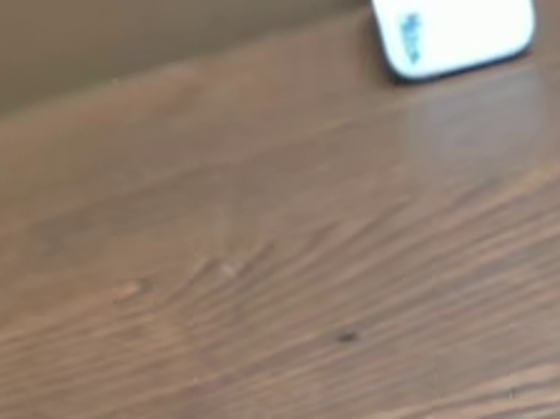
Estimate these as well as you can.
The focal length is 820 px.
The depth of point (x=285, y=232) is 42 cm.
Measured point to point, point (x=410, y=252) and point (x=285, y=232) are 7 cm apart.
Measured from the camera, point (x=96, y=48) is 64 cm away.
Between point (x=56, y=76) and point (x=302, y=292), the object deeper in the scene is point (x=56, y=76).
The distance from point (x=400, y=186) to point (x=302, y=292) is 8 cm.
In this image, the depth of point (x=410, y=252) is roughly 38 cm.
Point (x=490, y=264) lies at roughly 36 cm from the camera.
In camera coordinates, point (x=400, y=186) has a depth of 42 cm.
